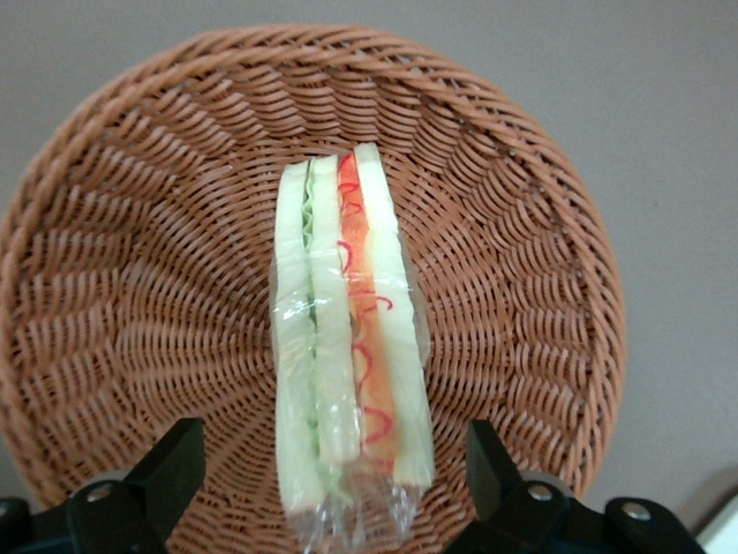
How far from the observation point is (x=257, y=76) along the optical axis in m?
0.194

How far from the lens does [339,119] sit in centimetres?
21.8

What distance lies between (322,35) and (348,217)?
78mm

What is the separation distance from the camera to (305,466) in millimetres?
130

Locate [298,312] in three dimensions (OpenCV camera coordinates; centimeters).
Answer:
(-2.5, 1.0, 15.1)

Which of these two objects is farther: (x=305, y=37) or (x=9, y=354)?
(x=9, y=354)

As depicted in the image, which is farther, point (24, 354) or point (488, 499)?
point (24, 354)

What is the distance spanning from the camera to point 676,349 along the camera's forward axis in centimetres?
26.5

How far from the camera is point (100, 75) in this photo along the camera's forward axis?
0.779 feet

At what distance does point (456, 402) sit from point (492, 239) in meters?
0.092

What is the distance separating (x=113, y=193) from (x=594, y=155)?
25.2 centimetres

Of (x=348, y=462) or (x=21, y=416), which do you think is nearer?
(x=348, y=462)

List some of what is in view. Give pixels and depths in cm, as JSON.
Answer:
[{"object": "sandwich", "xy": [347, 346], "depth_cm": 14.2}]

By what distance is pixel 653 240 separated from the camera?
255 mm

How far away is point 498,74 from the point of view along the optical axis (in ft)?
0.789

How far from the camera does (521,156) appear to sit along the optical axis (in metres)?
0.191

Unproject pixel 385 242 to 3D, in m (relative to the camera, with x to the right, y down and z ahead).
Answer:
(0.005, -0.014, 0.162)

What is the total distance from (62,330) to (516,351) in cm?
23.6
